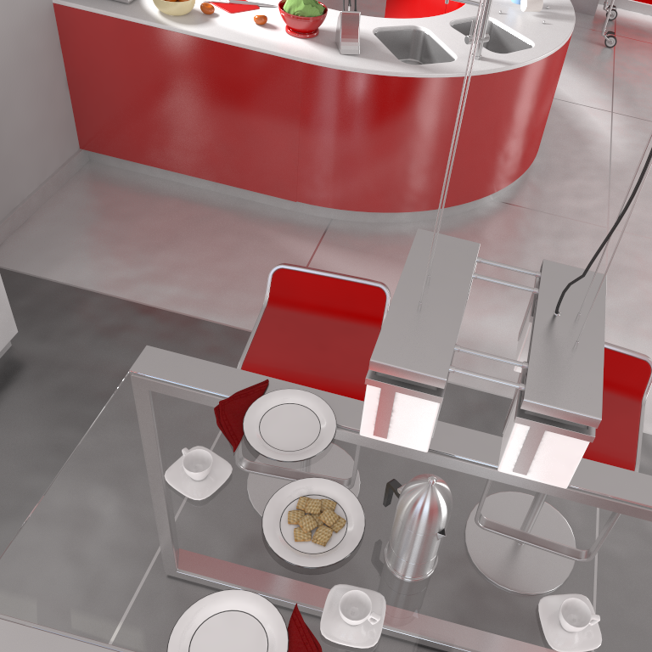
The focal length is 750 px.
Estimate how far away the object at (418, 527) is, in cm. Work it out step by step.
Edge pixels: (427, 474), (410, 581)
Actual span ≈ 21.3 cm
Span in pixels = sqrt((427 - 410)^2 + (581 - 474)^2) = 108 px
Depth = focal length * actual span / span in pixels = 750 * 21.3 / 108 = 147.9 cm
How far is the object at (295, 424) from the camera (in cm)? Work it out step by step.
Edge pixels: (243, 424), (336, 424)
Actual span ≈ 21.8 cm
Span in pixels = 336 - 243 = 93 px
Depth = focal length * actual span / span in pixels = 750 * 21.8 / 93 = 175.8 cm
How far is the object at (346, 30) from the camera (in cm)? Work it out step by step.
Edge pixels: (348, 11), (347, 54)
Actual span ≈ 20.1 cm
Span in pixels = sqrt((348 - 347)^2 + (54 - 11)^2) = 43 px
Depth = focal length * actual span / span in pixels = 750 * 20.1 / 43 = 350.6 cm
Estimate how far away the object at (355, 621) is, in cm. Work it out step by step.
Edge pixels: (322, 611), (383, 625)
Actual span ≈ 12.1 cm
Span in pixels = sqrt((383 - 322)^2 + (625 - 611)^2) = 63 px
Depth = focal length * actual span / span in pixels = 750 * 12.1 / 63 = 144.0 cm
